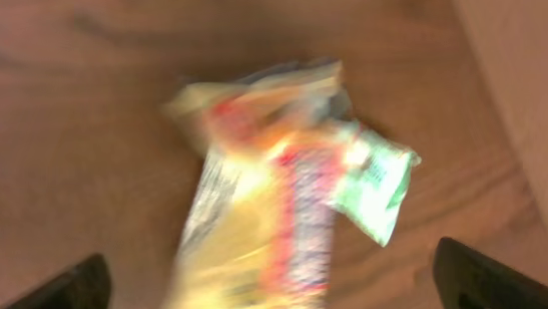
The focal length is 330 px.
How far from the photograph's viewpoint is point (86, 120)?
0.755 ft

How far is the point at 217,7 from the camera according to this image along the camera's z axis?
28.0cm

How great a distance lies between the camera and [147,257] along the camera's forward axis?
8.82 inches

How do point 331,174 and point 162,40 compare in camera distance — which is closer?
point 331,174

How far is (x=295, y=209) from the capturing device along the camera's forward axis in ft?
0.740

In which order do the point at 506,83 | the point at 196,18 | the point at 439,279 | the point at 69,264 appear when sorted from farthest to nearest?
the point at 506,83
the point at 196,18
the point at 69,264
the point at 439,279

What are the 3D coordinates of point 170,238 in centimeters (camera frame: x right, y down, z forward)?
(-7.5, 6.0, 23.1)

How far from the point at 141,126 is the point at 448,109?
29.2 centimetres

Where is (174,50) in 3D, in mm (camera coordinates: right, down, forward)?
(-81, -84, 261)

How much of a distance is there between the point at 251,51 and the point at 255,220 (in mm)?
146

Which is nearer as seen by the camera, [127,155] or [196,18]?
[127,155]

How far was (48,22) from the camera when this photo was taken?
236 millimetres

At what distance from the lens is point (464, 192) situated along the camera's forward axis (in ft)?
1.040

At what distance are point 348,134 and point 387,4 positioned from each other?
184 mm

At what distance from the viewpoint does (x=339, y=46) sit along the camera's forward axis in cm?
30.9

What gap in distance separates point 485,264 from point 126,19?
0.277 meters

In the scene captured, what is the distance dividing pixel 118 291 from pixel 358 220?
0.624ft

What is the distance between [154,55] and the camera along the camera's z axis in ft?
0.837

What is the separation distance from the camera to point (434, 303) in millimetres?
283

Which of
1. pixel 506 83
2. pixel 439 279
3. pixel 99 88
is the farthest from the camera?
pixel 506 83

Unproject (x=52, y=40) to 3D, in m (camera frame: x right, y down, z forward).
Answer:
(-0.164, -0.084, 0.234)

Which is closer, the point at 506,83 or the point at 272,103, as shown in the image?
the point at 272,103

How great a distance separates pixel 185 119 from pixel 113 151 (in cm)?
5.7
